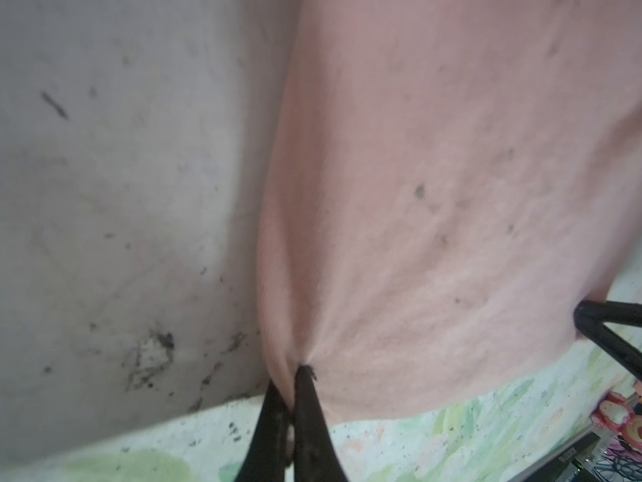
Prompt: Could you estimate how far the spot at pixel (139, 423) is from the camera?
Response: Roughly 7.6 centimeters.

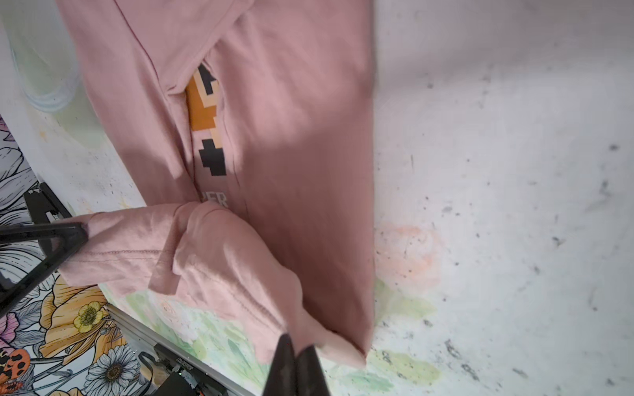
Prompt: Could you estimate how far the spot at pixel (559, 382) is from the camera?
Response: Roughly 15.5 centimeters.

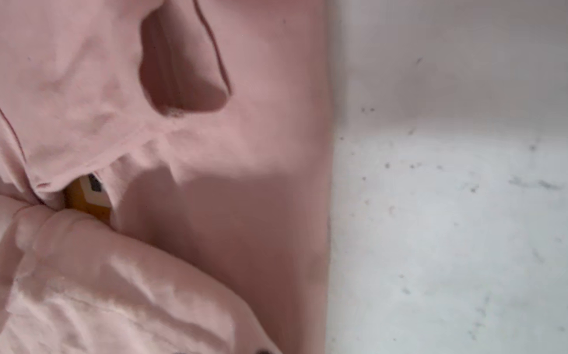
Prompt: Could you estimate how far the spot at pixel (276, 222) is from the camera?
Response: Roughly 13.0 centimeters.

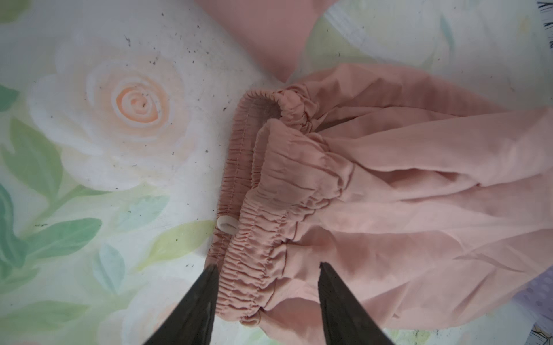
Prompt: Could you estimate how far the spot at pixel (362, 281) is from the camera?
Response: Roughly 15.2 centimeters.

